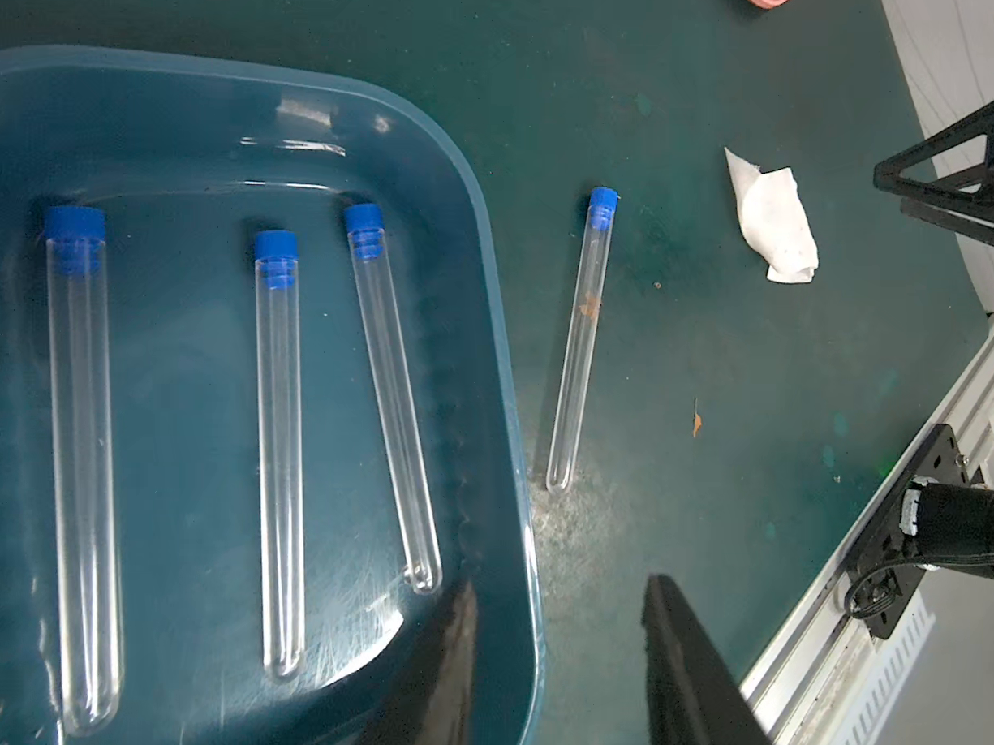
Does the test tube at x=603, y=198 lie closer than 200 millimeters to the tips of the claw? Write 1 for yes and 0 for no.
0
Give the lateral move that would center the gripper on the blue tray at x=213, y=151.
129 millimeters to the left.
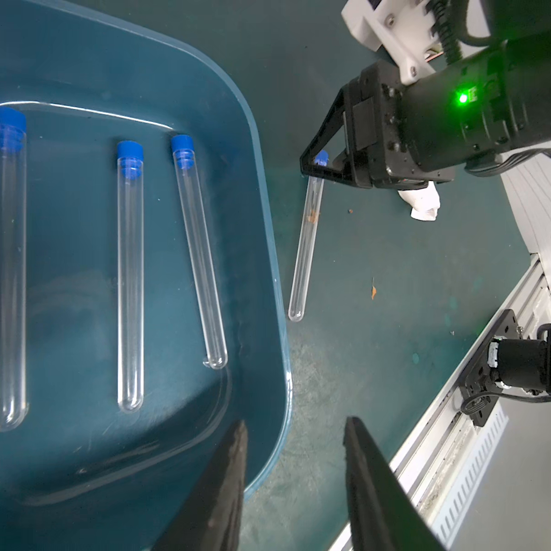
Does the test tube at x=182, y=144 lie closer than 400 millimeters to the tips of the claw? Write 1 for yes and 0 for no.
1
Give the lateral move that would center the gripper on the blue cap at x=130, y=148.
108 millimeters to the left.
